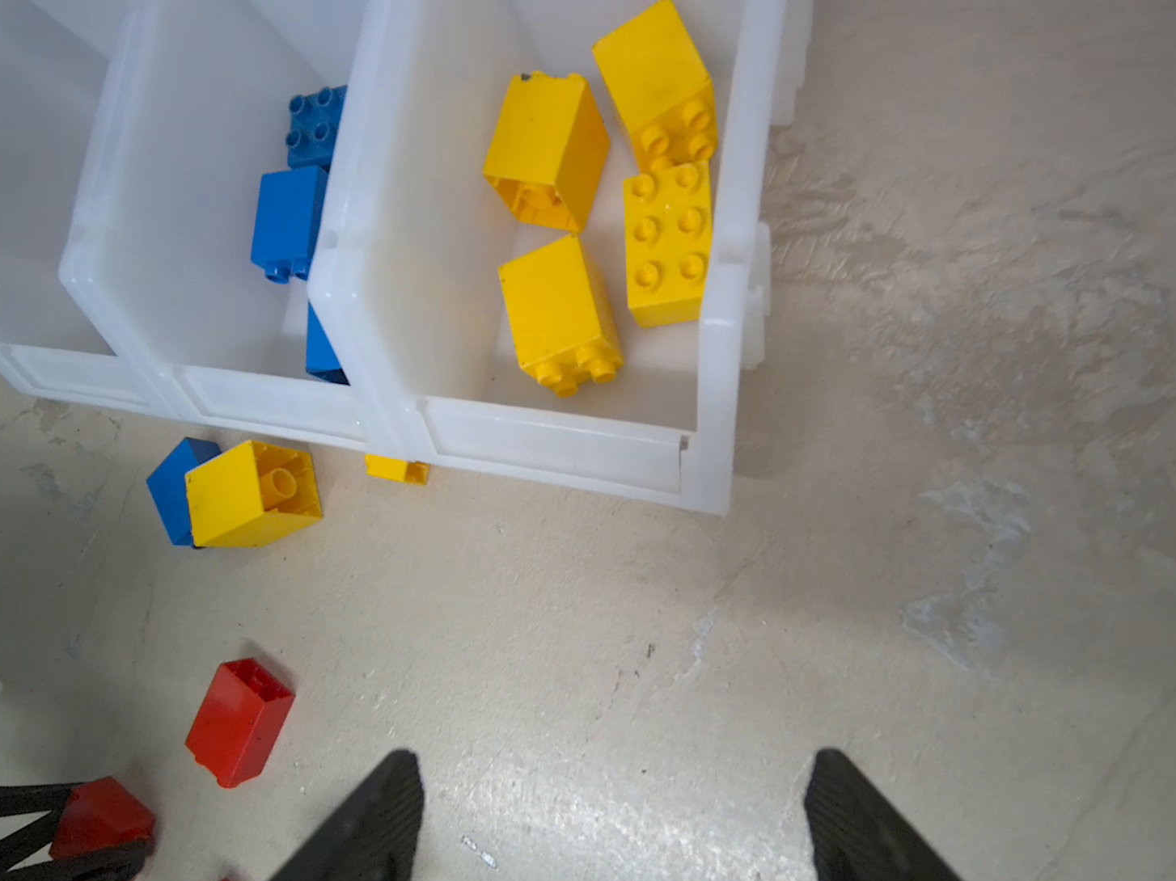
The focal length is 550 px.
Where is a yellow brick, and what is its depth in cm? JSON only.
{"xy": [648, 55], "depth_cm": 19.3}
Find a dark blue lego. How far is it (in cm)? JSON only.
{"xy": [167, 479], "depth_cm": 26.4}
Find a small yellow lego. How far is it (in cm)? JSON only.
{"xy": [556, 297], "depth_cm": 19.2}
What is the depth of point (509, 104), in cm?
20.6
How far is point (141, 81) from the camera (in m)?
0.205
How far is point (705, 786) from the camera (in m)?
0.191
